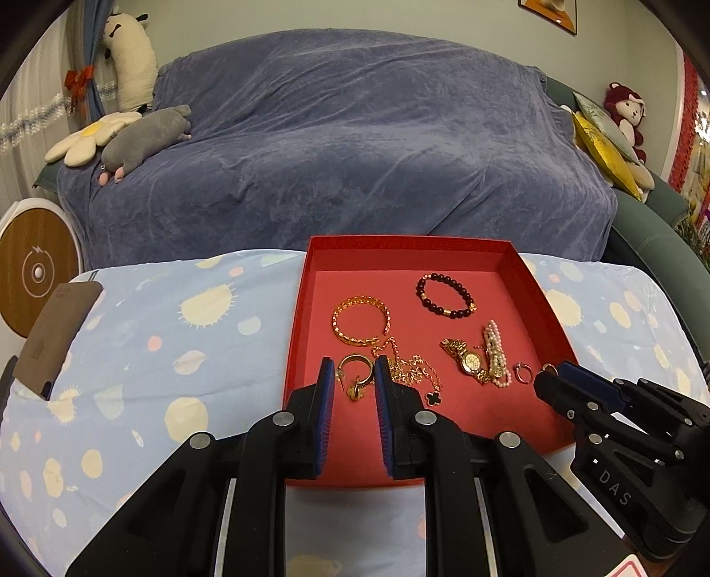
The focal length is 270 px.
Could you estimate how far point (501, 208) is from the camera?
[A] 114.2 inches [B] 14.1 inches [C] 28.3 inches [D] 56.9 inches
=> C
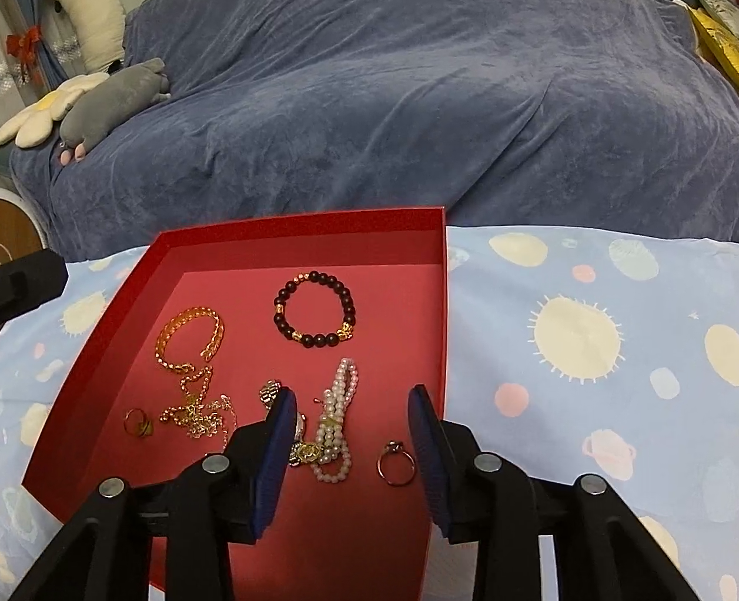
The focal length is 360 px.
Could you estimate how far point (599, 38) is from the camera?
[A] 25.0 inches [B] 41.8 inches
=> A
